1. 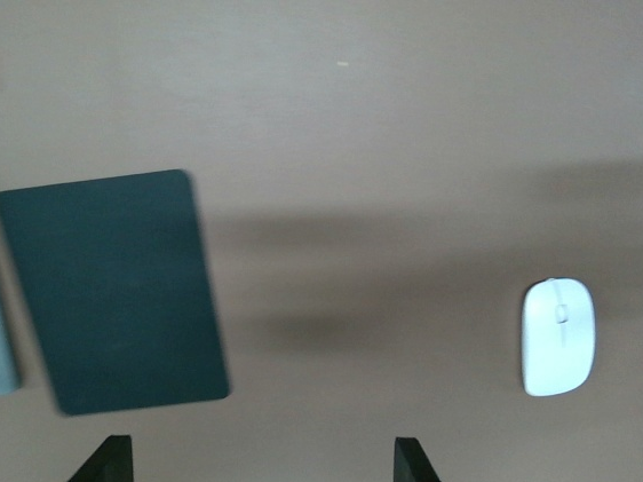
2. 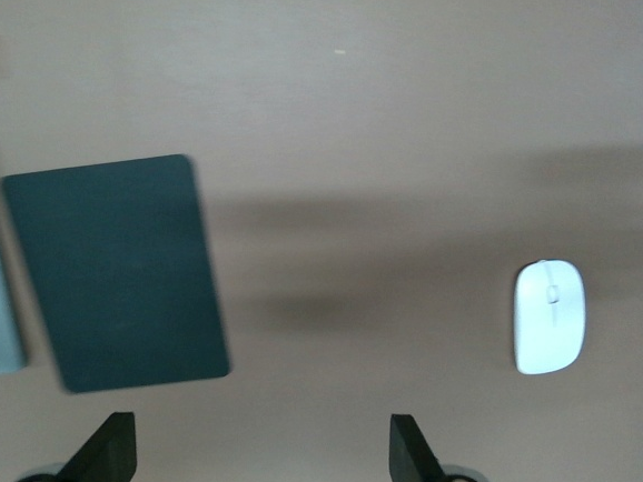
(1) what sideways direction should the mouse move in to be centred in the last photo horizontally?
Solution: left
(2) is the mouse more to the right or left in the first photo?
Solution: right
